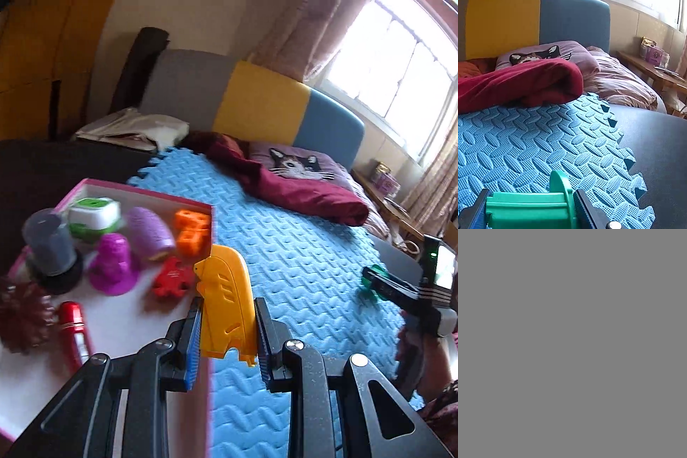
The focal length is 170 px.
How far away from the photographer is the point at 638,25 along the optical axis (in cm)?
111.6

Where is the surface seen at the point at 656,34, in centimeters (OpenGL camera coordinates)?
(72.2, 68.2, -116.6)

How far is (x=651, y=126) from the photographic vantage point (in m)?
0.347

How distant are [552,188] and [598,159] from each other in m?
0.084

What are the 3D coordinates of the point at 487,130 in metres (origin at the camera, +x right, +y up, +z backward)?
(-0.110, -0.018, -0.200)

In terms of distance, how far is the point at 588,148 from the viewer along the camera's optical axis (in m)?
0.210

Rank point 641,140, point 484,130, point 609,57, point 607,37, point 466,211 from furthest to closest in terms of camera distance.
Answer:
point 607,37
point 609,57
point 641,140
point 484,130
point 466,211

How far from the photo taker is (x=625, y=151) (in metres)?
0.222

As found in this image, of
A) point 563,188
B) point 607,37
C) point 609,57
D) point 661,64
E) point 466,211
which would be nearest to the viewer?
point 466,211

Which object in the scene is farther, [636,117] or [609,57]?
[609,57]

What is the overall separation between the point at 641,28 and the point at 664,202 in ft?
4.335

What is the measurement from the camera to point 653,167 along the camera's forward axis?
0.224 m

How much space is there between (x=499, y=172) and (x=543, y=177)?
45 mm

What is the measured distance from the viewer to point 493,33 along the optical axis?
0.705 m

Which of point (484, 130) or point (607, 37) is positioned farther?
point (607, 37)

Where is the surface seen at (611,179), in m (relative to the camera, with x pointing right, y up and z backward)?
(0.046, -0.069, -0.175)

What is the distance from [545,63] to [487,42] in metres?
0.665

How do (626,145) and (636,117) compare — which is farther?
(636,117)

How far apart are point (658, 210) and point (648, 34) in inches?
53.79

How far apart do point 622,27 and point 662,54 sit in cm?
34.2

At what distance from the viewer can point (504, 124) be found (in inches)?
8.53

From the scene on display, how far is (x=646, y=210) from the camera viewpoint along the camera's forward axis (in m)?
0.148

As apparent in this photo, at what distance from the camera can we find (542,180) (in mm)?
155
